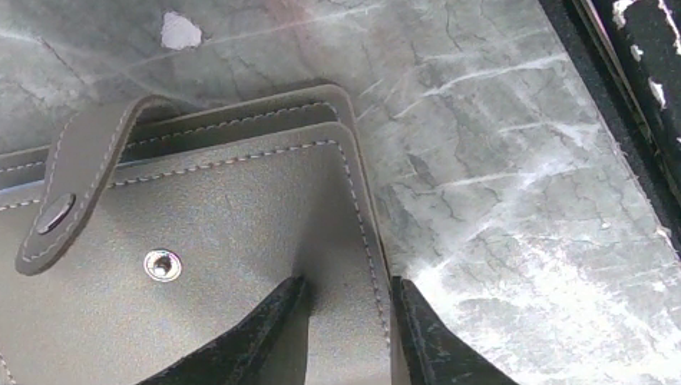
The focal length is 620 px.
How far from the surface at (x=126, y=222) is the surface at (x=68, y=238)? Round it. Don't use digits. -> two centimetres
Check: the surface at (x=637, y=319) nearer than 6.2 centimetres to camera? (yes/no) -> no
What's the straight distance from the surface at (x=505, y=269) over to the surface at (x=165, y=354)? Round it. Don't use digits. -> nine centimetres
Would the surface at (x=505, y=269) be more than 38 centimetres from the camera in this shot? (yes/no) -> no
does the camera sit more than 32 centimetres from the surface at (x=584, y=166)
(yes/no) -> no
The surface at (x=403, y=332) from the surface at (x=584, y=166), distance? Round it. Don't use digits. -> seven centimetres
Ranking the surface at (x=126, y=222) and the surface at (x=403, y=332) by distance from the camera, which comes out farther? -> the surface at (x=126, y=222)
